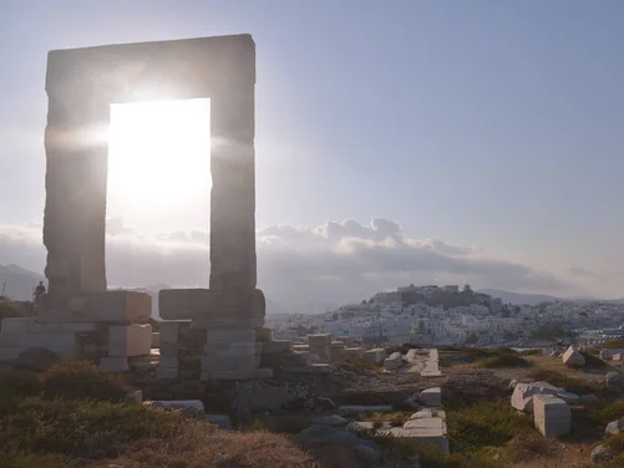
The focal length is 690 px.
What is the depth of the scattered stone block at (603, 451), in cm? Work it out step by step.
Opposite edges: (590, 454), (613, 454)
True span ≈ 27.1 cm
Span in pixels = 613 − 590 = 23 px
Distance from the camera = focal length × true span / span in pixels = 690 × 27.1 / 23 = 813.0 cm
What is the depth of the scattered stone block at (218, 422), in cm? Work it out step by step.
Opposite edges: (205, 419), (231, 421)
True span ≈ 37.9 cm
Span in pixels = √((231 − 205)² + (421 − 419)²) = 26 px
Distance from the camera = focal length × true span / span in pixels = 690 × 37.9 / 26 = 1005.8 cm
